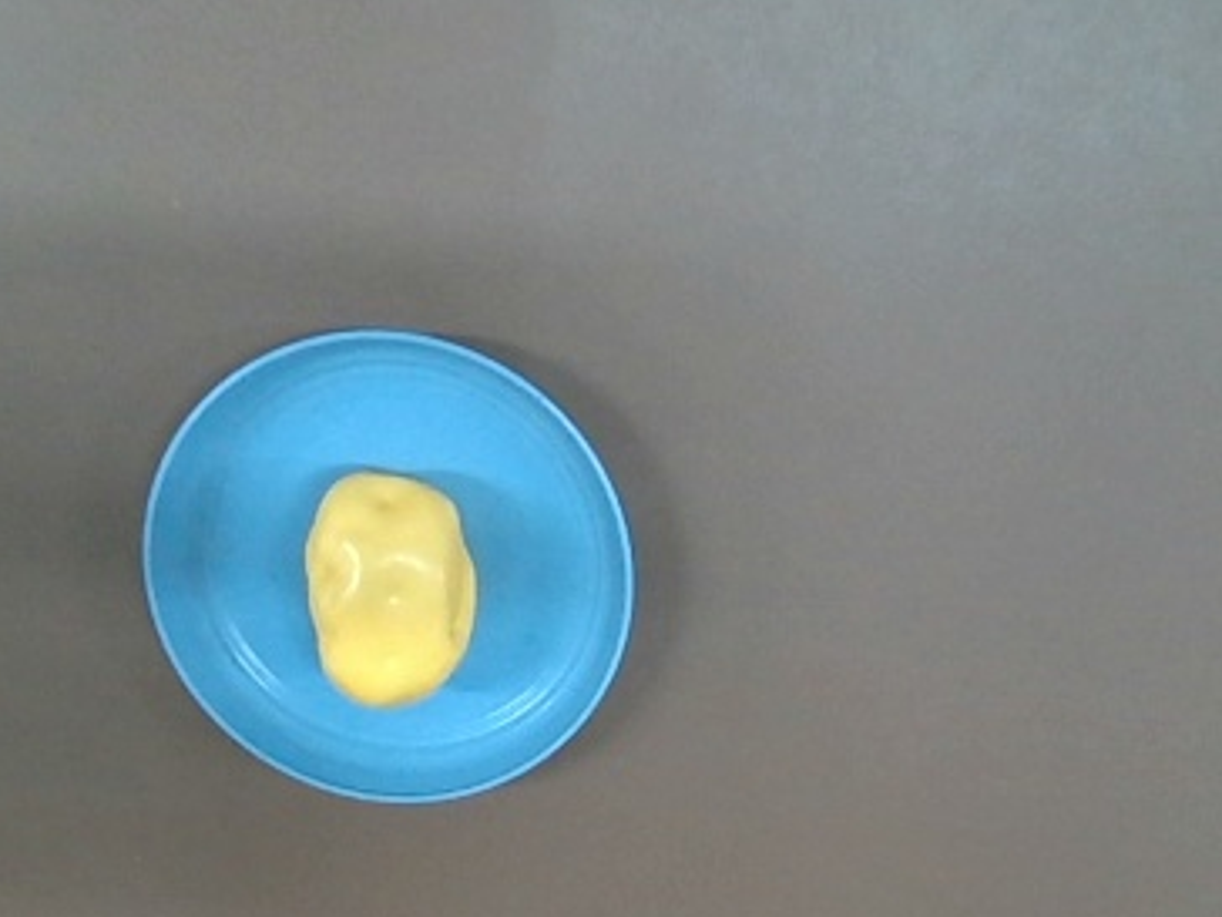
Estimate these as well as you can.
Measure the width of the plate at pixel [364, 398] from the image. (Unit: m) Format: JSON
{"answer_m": 0.200}
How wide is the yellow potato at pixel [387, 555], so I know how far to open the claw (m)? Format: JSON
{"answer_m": 0.063}
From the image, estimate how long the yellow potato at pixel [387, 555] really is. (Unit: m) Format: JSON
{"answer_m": 0.088}
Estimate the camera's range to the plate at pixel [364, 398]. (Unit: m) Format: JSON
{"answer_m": 0.514}
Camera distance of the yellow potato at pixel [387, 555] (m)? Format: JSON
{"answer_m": 0.488}
